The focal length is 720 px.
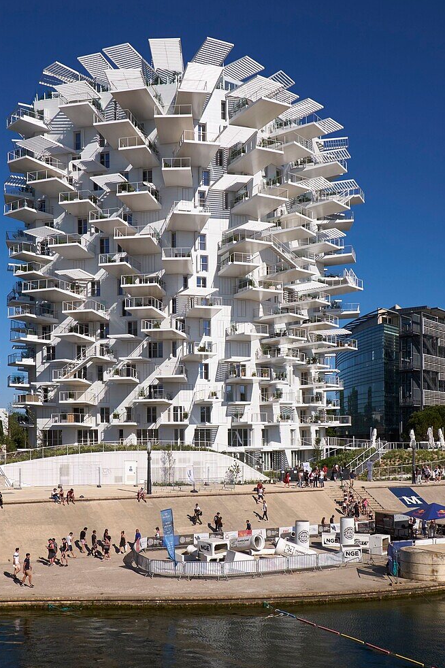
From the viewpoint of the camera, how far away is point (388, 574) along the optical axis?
33.5 meters

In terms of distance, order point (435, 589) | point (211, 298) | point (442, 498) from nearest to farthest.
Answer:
point (435, 589), point (442, 498), point (211, 298)

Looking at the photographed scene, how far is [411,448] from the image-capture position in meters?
68.0

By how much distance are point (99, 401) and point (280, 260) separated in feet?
73.6

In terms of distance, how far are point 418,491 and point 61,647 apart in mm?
36363

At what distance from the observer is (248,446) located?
64780 mm

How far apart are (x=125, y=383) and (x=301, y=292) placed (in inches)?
815

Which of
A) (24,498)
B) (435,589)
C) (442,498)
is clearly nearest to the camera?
(435,589)

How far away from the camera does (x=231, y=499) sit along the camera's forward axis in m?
47.5

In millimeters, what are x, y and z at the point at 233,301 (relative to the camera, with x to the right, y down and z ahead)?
(988, -3037, 67297)

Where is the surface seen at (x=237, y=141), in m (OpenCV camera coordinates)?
(1.38, -18.18, 67.43)

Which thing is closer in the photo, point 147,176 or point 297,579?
point 297,579

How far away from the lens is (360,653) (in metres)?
24.1

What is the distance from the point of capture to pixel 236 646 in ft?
80.5

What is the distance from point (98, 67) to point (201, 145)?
13.9 meters

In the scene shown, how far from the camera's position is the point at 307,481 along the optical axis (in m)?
55.5

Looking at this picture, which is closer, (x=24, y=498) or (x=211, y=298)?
(x=24, y=498)

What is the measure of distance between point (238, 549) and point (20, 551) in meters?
11.3

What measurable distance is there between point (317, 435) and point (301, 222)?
897 inches

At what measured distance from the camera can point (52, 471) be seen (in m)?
52.3

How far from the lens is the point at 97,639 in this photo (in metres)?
25.4

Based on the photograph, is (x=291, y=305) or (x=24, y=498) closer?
(x=24, y=498)

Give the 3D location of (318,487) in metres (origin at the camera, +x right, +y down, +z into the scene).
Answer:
(7.24, 11.53, 54.03)
